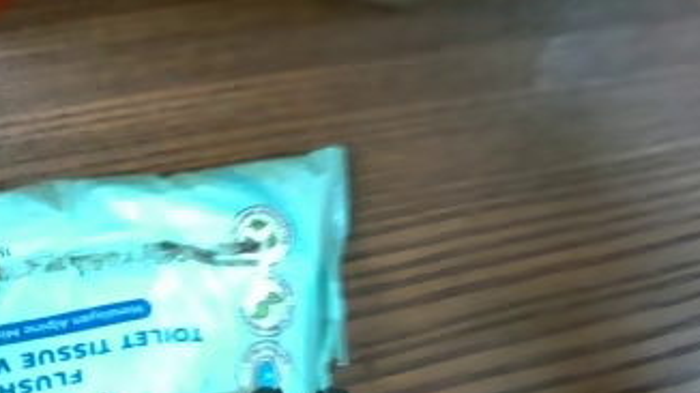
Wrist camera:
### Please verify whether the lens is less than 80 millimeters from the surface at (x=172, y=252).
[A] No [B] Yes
[A] No

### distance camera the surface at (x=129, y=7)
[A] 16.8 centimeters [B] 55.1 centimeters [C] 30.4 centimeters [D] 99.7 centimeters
[A] 16.8 centimeters

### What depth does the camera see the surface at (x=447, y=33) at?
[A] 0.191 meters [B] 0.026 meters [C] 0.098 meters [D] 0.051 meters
[A] 0.191 meters

